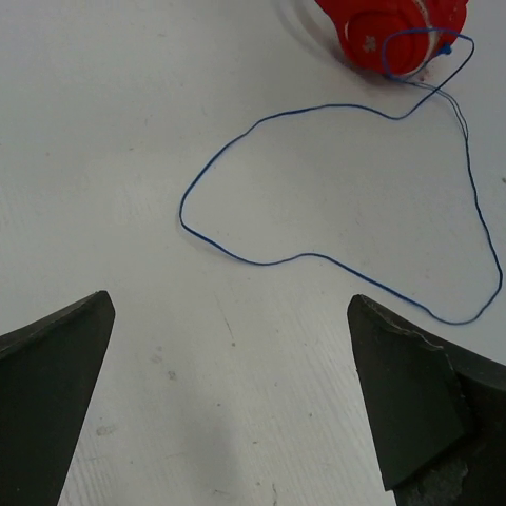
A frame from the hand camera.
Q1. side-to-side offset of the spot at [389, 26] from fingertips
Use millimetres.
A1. Right: 137 millimeters.

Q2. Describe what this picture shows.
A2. Two dark gripper jaws are open over a scuffed whitish surface, with a loop of thin blue string lying ahead of them and a red object at the top right.

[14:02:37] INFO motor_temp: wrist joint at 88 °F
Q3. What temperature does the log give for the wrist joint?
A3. The log gives the wrist joint temperature as 88 °F.

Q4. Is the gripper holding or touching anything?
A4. No, the gripper's jaws are open with nothing between them.

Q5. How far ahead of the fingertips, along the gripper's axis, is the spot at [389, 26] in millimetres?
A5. 329 millimeters.

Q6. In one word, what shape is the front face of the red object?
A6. Round

